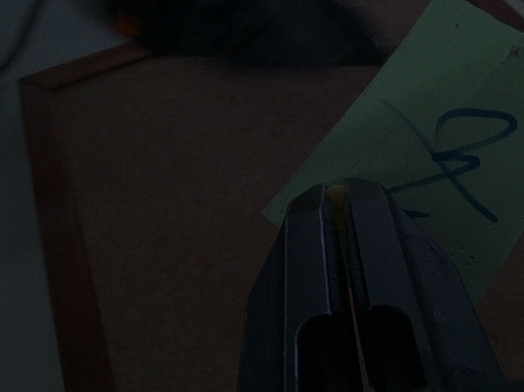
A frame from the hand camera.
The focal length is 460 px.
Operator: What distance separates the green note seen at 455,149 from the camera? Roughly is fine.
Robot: 11 centimetres from the camera.
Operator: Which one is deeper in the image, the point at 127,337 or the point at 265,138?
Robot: The point at 265,138 sits farther back.
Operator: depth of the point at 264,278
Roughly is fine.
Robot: I'd estimate 8 centimetres.
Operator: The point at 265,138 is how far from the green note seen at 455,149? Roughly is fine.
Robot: Roughly 14 centimetres in a straight line.
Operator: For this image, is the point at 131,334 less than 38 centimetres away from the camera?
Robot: Yes.
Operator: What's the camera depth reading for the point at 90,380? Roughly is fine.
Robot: Estimated at 19 centimetres.
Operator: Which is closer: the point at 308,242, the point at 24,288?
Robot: It's the point at 308,242.
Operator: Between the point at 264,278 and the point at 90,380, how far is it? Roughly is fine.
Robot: roughly 15 centimetres
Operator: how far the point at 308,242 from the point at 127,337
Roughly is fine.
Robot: My estimate is 15 centimetres.
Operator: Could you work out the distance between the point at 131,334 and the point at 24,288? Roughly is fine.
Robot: About 6 centimetres apart.
